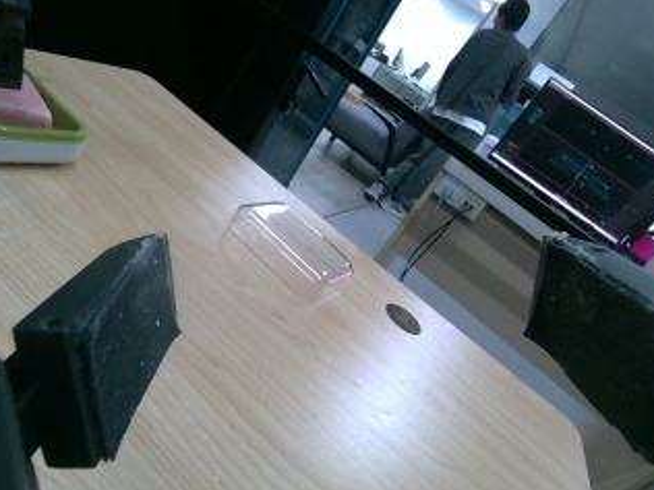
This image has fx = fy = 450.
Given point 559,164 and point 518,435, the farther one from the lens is point 559,164.
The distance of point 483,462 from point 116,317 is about 39 centimeters.
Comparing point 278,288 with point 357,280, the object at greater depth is point 357,280.
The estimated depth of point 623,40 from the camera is 320 centimeters.
